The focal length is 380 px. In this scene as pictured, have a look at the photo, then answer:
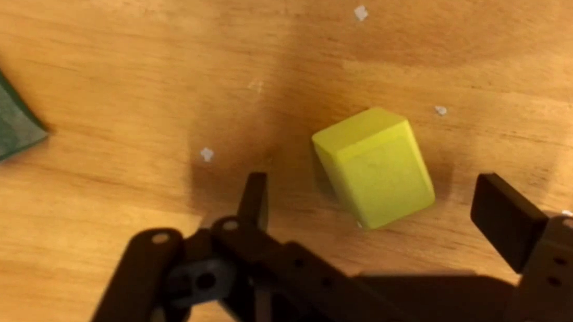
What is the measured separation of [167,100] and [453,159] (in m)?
0.121

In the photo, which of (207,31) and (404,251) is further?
(404,251)

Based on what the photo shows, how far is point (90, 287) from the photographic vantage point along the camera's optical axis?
182 millimetres

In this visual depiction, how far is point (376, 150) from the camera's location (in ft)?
0.413

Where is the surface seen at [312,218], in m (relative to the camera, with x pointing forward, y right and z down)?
(0.170, 0.011, 0.025)

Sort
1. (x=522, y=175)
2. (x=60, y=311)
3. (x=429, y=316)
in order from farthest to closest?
(x=60, y=311) > (x=522, y=175) > (x=429, y=316)

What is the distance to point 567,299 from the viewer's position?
0.080 meters

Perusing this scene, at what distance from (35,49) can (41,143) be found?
37 mm

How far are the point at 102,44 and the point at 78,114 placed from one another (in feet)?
0.098

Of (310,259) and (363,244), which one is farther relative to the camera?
(363,244)

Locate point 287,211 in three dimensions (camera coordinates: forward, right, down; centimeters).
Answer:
(16.9, 0.0, 2.2)

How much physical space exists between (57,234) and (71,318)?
45 mm

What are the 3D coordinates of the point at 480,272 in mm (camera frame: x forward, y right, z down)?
(181, 94, 54)

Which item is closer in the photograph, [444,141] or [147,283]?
[147,283]

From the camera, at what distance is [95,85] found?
0.149m

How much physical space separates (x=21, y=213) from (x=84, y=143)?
44 millimetres

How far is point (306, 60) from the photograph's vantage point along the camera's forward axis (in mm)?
146

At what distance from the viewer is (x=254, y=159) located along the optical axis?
16.0cm

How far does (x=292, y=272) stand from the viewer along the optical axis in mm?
88

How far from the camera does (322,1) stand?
13.9 cm

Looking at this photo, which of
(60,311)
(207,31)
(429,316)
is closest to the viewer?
(429,316)

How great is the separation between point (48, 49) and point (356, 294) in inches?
5.48

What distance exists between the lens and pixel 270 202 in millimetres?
167
